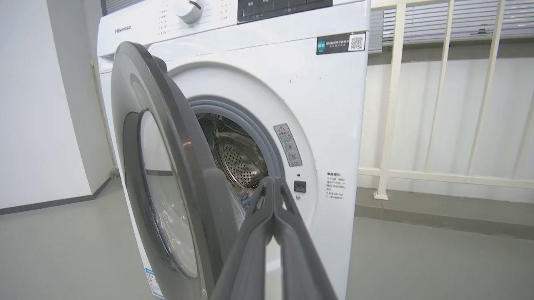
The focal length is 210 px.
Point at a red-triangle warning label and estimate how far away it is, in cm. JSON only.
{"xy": [287, 145], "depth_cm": 36.2}
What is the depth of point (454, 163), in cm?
95.7
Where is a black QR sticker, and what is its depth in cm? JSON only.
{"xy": [341, 42], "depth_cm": 29.4}
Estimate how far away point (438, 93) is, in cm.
90.0
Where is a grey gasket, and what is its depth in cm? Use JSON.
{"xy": [267, 133], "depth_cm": 37.2}
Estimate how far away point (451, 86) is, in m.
0.899
